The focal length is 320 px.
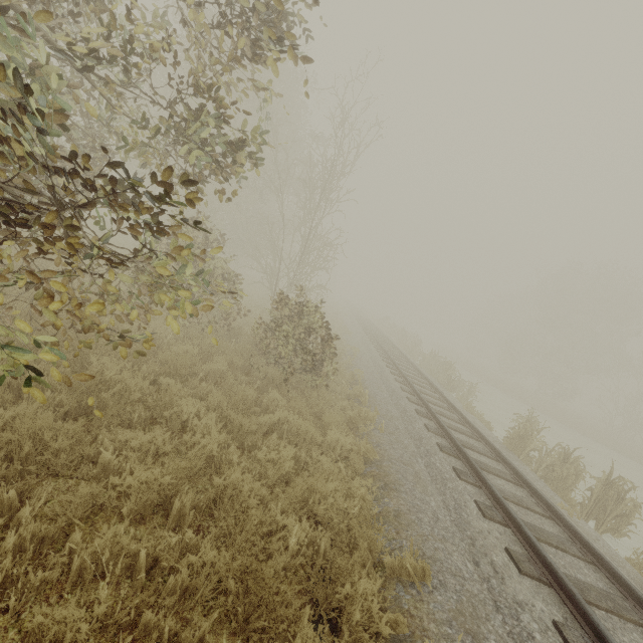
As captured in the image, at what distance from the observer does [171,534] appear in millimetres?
3316

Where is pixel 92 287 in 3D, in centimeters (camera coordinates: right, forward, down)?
(-607, 854, -89)

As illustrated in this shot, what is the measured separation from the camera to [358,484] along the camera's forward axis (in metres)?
4.97

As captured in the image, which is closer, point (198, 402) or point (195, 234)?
point (198, 402)

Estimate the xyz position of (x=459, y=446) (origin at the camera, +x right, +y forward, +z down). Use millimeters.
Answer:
(3162, 7359, 2863)

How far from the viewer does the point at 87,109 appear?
3.17m

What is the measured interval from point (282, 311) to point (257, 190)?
14.2m

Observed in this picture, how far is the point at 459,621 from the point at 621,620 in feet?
9.14

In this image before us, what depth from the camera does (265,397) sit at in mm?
6609

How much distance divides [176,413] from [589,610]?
19.0 ft

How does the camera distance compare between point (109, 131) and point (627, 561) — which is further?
point (627, 561)

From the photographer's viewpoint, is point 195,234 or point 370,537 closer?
point 370,537

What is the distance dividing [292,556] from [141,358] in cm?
424

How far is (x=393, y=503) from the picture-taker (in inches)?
195

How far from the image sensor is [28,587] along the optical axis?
8.00 ft

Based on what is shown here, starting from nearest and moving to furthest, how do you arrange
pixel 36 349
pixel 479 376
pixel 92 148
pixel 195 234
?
1. pixel 36 349
2. pixel 92 148
3. pixel 195 234
4. pixel 479 376

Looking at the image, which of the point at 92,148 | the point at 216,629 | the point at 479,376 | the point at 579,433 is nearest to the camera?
the point at 216,629

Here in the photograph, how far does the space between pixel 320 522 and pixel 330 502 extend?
366 mm

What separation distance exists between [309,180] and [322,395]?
1028cm

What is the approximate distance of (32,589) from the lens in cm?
245

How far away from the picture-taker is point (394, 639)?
10.2ft
